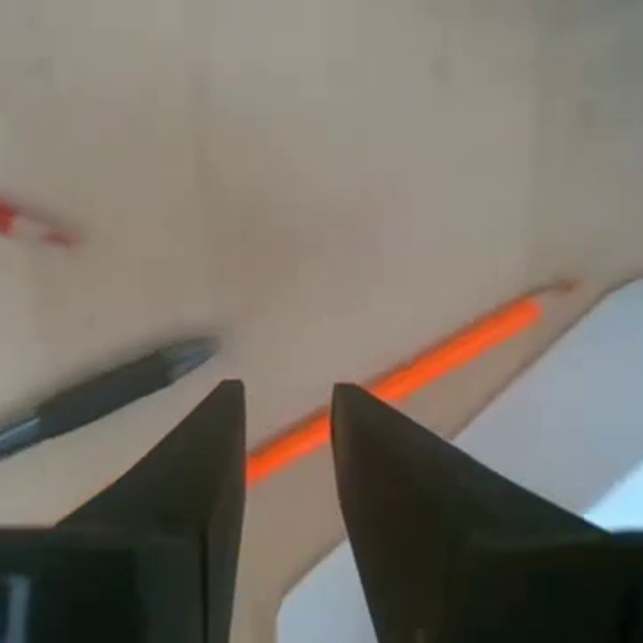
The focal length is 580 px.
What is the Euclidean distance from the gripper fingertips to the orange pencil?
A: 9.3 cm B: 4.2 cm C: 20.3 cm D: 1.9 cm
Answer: A
